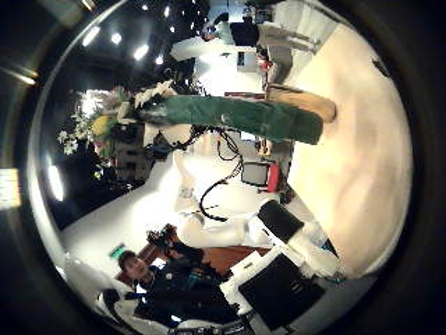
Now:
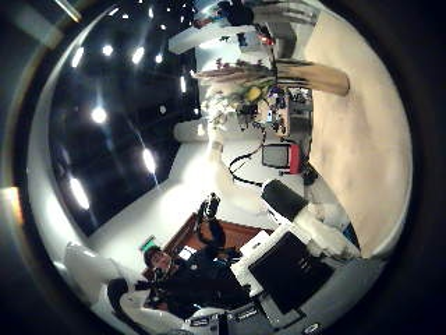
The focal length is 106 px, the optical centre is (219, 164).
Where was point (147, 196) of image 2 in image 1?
[122, 199]
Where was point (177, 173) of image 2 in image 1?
[155, 180]
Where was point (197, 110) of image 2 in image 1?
hidden
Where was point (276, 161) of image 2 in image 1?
[255, 179]
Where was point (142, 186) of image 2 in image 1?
[118, 188]
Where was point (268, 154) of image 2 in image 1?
[247, 171]
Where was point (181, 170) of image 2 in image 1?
[159, 178]
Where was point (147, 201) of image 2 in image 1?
[121, 204]
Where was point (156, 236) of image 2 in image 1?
[128, 243]
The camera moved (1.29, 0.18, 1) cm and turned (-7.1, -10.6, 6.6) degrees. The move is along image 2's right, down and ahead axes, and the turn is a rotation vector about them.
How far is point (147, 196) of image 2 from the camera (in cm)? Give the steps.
Match in image 1: (122, 199)
Lens distortion: too large to triangulate
Estimated depth: about 222.8 cm
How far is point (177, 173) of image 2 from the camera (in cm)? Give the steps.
Match in image 1: (155, 180)
Lens distortion: too large to triangulate
Estimated depth: about 276.2 cm
